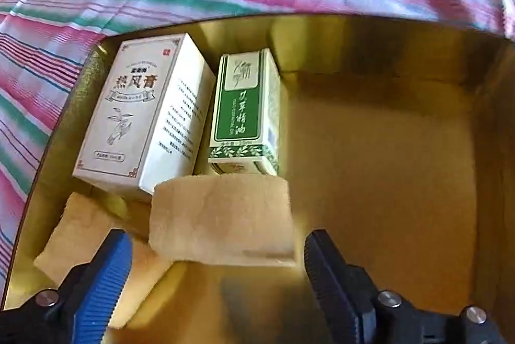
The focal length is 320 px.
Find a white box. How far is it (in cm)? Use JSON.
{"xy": [147, 122], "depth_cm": 16.6}
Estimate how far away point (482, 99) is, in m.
0.145
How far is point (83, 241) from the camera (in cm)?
16.9
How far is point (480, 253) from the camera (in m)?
0.121
